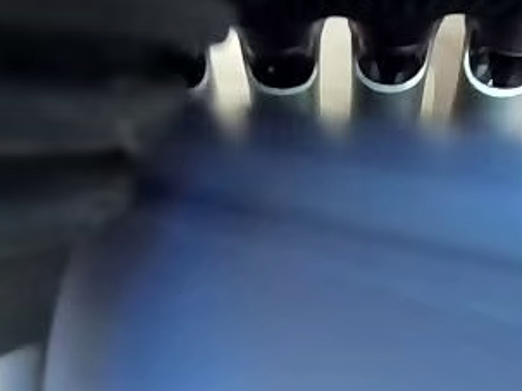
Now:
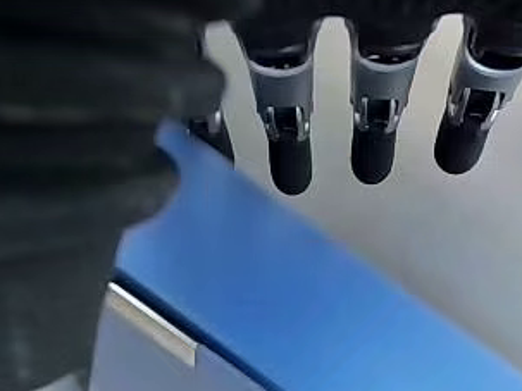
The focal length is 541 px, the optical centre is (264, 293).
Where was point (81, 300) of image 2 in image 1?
on the gripper
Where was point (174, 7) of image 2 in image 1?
on the gripper
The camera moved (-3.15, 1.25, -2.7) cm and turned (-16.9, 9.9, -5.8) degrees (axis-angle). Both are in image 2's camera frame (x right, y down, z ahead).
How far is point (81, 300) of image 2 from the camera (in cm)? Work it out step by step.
In image 1: it moves with the camera, so can't triangulate
Estimated depth ≈ 5.9 cm
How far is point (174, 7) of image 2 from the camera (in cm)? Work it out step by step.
In image 1: it moves with the camera, so can't triangulate
Estimated depth ≈ 5.1 cm
